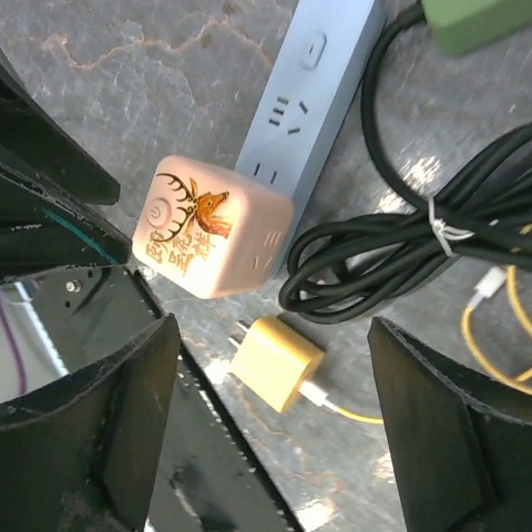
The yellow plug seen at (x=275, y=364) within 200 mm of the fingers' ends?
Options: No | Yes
Yes
